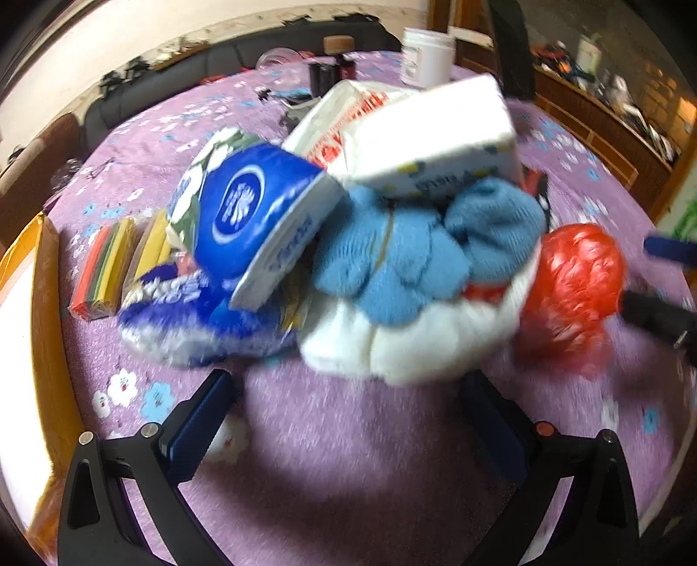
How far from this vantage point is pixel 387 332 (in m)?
0.097

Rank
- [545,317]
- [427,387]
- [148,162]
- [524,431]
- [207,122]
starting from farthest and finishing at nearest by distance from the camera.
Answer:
[207,122] > [148,162] > [427,387] > [545,317] > [524,431]

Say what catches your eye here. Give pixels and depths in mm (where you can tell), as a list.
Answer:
- crumpled blue-and-white bag [191, 317]: 82 mm
- white tissue pack [431, 143]: 60 mm
- blue tissue pack [256, 213]: 73 mm
- blue microfibre cloth [417, 256]: 84 mm
- yellow box [48, 305]
- purple floral tablecloth [348, 456]: 94 mm

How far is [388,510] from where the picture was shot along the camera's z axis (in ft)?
0.264

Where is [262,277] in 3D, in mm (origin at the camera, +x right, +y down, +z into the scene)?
(-26, -5, 79)

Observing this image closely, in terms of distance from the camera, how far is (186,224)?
0.087 meters

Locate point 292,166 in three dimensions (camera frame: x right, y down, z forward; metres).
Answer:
(-0.017, -0.038, 0.074)

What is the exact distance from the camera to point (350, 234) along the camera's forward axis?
0.298 feet

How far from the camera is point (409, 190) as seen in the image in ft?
0.255

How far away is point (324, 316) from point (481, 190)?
0.072 m

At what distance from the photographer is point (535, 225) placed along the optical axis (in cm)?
6.3

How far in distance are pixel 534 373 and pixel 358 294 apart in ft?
0.336

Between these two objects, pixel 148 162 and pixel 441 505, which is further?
pixel 148 162

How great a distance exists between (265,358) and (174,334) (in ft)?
0.154

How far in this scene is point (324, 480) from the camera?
0.290 ft

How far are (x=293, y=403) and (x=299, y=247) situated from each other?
0.066m

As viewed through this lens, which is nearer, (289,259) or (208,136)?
(289,259)

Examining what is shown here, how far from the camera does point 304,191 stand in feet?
0.235
